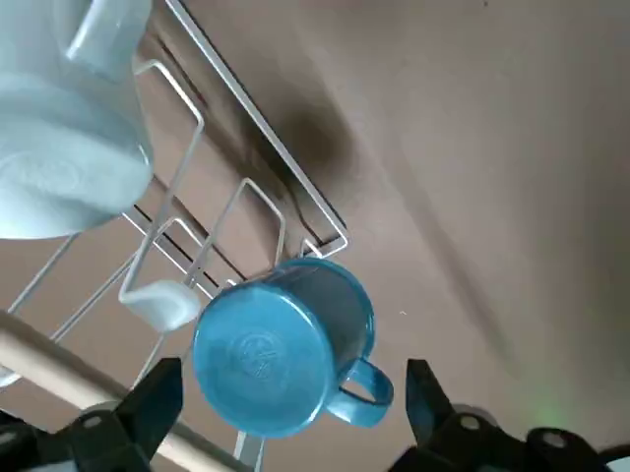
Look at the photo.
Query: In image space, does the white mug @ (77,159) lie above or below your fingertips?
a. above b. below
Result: a.
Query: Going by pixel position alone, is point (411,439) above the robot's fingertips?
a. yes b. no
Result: b.
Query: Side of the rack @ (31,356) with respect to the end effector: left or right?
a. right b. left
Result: b.
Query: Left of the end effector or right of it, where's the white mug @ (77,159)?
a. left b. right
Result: a.
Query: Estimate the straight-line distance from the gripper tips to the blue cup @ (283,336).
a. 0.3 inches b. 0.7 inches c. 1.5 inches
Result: b.
